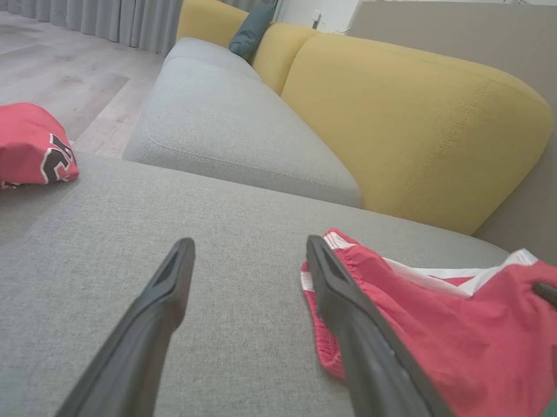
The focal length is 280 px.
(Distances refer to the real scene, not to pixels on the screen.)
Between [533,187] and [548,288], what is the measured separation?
0.570 metres

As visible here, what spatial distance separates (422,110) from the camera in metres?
0.688

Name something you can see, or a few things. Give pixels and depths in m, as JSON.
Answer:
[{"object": "yellow sofa backrest", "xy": [418, 121], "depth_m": 0.688}]

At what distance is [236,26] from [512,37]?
83.95 inches

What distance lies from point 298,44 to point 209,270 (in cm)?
159.9

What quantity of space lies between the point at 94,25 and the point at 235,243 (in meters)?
3.811

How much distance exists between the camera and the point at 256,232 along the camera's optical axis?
320 mm

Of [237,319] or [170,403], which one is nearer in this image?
[170,403]

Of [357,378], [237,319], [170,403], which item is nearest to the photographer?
[357,378]

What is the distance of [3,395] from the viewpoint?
0.405ft

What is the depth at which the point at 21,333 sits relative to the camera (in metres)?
0.149

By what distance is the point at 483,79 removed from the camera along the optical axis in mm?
617

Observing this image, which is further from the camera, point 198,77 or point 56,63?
point 56,63

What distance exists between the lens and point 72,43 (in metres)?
2.334

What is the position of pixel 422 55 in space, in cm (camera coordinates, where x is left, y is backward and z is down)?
(-37.9, -79.2, -40.6)

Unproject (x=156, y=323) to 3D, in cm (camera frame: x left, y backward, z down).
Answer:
(3.1, -6.7, 2.9)

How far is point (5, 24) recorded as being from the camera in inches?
84.35

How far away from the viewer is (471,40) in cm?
97.2
